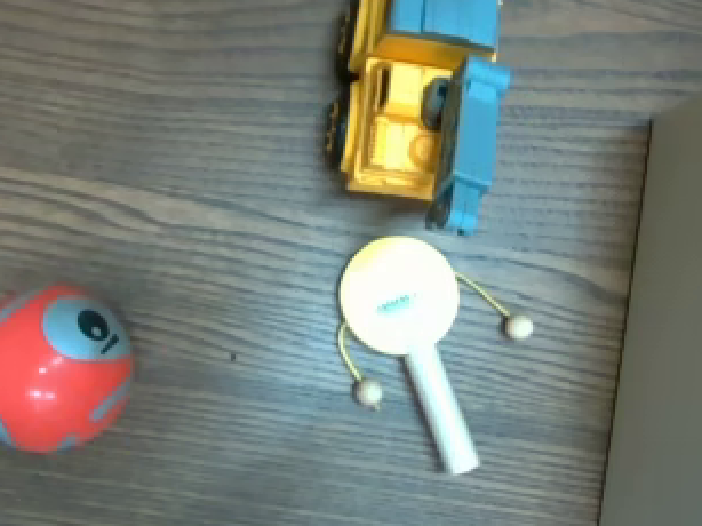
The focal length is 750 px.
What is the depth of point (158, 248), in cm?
31.2
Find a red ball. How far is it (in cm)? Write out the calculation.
Location: (46, 360)
Edge pixels: (29, 293), (67, 446)
Size in pixels = √((67 − 29)² + (446 − 293)²) = 158 px
Physical size ≈ 5.5 cm
Depth = focal length × physical size ÷ size in pixels = 750 × 5.5 ÷ 158 = 26.1 cm
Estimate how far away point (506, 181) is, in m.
0.34
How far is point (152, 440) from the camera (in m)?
0.30
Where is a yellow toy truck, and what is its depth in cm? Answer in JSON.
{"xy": [412, 113], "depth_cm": 27.1}
